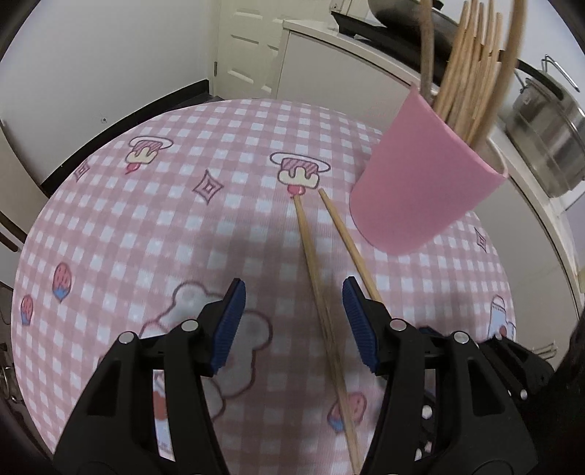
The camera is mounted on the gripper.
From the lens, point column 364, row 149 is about 22.8 cm away.
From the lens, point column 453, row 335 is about 6.1 cm away.
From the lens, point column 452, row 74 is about 10.4 cm away.
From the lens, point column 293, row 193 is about 17.9 cm away.
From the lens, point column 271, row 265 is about 14.7 cm away.
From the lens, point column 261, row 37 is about 85.5 cm away.
